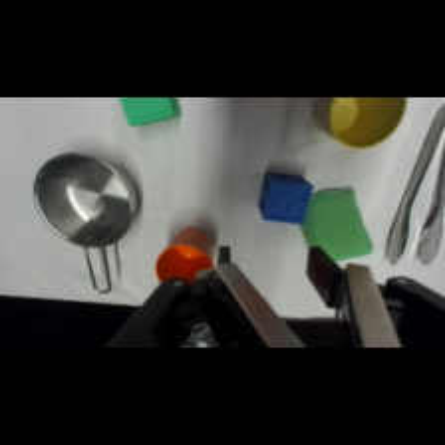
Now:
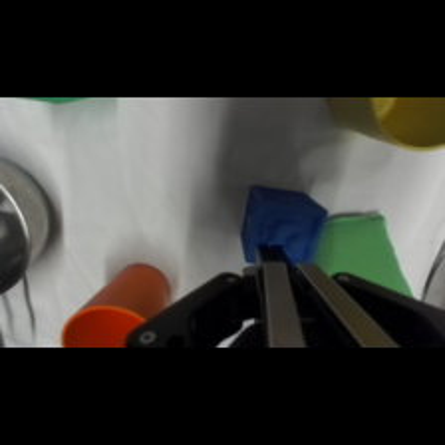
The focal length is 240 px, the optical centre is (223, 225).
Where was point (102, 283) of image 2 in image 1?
[166, 241]
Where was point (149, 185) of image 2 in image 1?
[199, 174]
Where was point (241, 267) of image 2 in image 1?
[258, 225]
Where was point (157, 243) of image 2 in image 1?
[203, 212]
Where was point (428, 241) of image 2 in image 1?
[387, 206]
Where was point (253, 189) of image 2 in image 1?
[266, 174]
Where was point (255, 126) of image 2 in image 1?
[267, 133]
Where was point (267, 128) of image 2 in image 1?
[274, 134]
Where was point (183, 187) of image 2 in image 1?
[220, 175]
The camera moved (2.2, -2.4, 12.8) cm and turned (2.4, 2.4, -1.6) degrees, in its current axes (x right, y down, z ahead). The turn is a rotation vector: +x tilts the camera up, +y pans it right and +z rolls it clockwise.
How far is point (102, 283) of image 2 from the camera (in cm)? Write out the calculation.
Same point in image 1: (166, 241)
Lens distortion: small
Without the rotation = (166, 241) rotated by (-2.4, -2.4, 1.6) degrees = (154, 250)
Disparity in x = 154 - 102 = 52 px
Pixels from centre = 154 - 223 = -69 px
Depth = (focal length * move right - pixels from centre * move ahead) / disparity = (240 * 2.2 - (-69) * 12.8) / 52 = (528 - (-883.2)) / 52 = 1411.2 / 52 = 27.1 cm
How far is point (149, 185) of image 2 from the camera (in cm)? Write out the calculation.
Same point in image 1: (199, 174)
Lens distortion: small
Without the rotation = (199, 174) rotated by (-2.4, -2.4, 1.6) degrees = (190, 183)
Disparity in x = 190 - 149 = 41 px
Pixels from centre = 190 - 223 = -33 px
Depth = (focal length * move right - pixels from centre * move ahead) / disparity = (240 * 2.2 - (-33) * 12.8) / 41 = (528 - (-422.4)) / 41 = 950.4 / 41 = 23.2 cm
